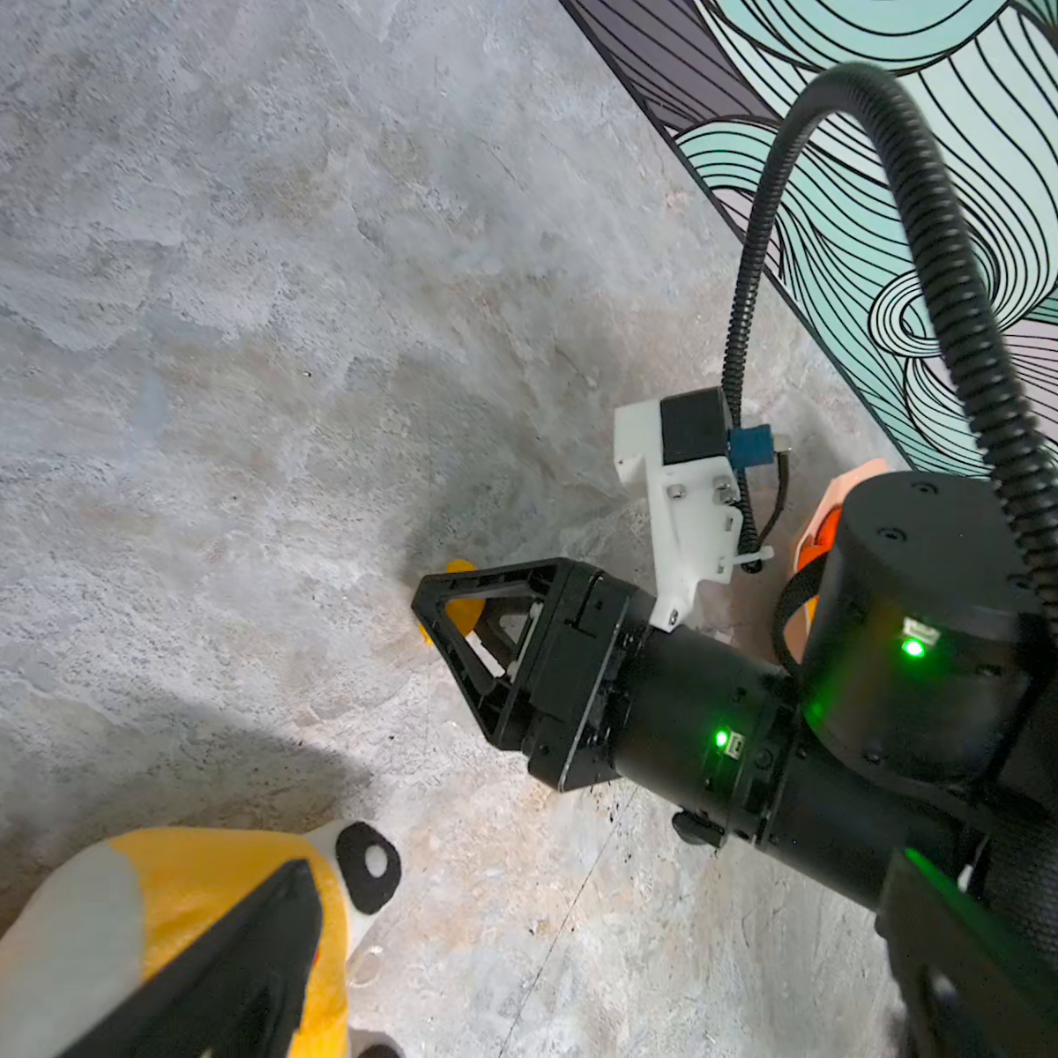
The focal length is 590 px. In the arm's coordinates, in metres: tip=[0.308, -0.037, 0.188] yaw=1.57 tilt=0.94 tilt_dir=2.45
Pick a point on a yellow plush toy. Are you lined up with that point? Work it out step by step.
Yellow plush toy: pixel (115, 916)
Spot straight below the gripper: (283, 764)
Offset right in the image ~ -0.051 m
Offset up in the image ~ -0.024 m
Image right, in the arm's axes = (cos(yaw), sin(yaw)) = (cos(1.57), sin(1.57)) = (0.001, 1.000)
Image up, in the arm's axes = (-sin(yaw), cos(yaw)) = (-1.000, 0.001)
Move = offset right * image right + offset up * image up = -0.051 * (0.001, 1.000) + (-0.024) * (-1.000, 0.001) = (0.024, -0.051) m
Target = tip + move = (0.308, -0.037) + (0.024, -0.051) = (0.332, -0.088) m
Length of the move = sqrt(0.024**2 + (-0.051)**2) = 0.056 m
Lined up (within 0.02 m)? 0.056 >= 0.02, so no
